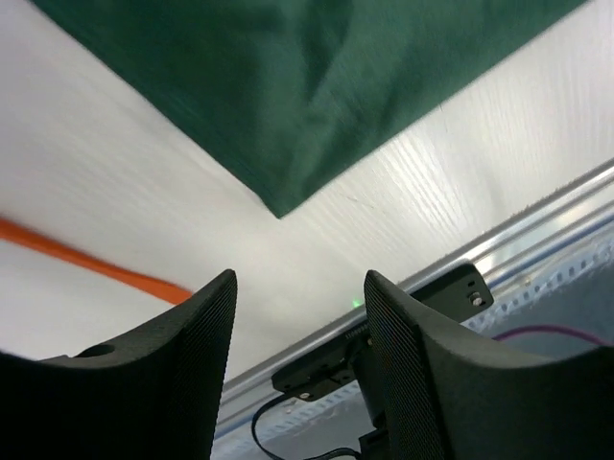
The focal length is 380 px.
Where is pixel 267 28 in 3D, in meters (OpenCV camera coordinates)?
(-0.016, -0.079, 0.144)

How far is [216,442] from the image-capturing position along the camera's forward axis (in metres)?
0.40

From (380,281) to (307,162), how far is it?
8.4cm

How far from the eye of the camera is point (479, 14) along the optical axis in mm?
160

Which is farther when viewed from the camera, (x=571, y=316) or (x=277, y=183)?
(x=571, y=316)

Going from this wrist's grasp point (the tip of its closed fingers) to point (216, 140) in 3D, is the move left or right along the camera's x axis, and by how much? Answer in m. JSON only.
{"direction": "left", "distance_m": 0.038}

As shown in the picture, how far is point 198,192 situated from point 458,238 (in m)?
0.18

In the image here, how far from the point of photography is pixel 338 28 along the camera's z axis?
0.494ft

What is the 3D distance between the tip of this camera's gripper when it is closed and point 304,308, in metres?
0.14

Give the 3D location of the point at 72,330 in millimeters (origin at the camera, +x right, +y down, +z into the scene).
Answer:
(-147, 61, 232)

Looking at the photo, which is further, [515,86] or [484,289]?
[484,289]

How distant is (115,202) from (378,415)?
235 mm

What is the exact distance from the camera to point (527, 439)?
49 millimetres

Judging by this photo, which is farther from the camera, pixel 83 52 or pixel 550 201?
pixel 550 201

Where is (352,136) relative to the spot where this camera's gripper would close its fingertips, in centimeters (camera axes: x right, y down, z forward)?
(2.5, -6.6, 3.7)

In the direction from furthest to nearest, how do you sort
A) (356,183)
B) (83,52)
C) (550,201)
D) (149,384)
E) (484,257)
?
(484,257), (550,201), (356,183), (83,52), (149,384)

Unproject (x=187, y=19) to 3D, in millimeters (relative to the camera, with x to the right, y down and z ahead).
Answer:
(-44, -77, 136)

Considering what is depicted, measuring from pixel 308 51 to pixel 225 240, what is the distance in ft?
0.36

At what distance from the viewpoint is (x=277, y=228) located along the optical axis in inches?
8.56

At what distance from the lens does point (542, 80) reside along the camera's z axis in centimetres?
19.3

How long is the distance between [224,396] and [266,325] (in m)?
0.10

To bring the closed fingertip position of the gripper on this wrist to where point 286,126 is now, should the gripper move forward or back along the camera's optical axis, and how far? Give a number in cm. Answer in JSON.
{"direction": "forward", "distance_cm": 2.5}

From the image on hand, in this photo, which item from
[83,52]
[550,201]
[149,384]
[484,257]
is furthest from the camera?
[484,257]

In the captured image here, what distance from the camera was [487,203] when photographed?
0.25 meters

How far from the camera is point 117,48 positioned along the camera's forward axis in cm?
13.6

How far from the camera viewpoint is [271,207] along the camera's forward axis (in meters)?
0.20

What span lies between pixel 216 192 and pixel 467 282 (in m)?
0.22
